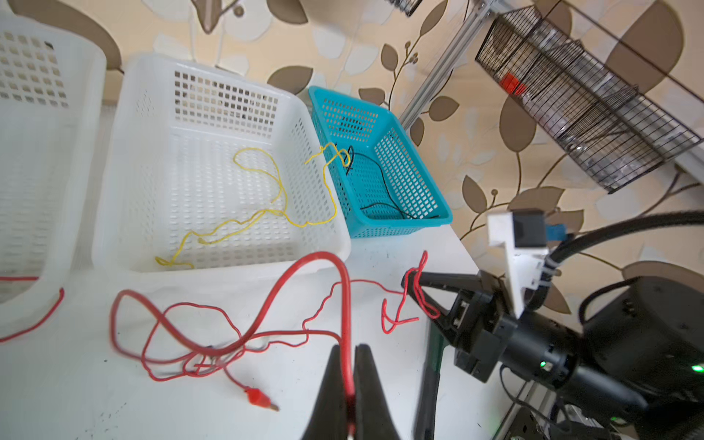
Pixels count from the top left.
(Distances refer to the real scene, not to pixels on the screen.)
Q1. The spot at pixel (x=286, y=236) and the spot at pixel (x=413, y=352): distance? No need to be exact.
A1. about 287 mm

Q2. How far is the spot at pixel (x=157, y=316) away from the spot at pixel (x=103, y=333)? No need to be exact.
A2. about 45 mm

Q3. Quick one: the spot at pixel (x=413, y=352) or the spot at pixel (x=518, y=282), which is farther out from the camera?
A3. the spot at pixel (x=413, y=352)

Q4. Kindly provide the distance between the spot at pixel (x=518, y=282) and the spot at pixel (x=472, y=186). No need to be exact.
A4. about 552 mm

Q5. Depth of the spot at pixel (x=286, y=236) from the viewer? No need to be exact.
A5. about 422 mm

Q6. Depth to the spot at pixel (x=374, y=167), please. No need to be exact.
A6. about 672 mm

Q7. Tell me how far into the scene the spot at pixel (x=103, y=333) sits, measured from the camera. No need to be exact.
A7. about 258 mm

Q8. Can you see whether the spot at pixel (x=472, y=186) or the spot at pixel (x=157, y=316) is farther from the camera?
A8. the spot at pixel (x=472, y=186)

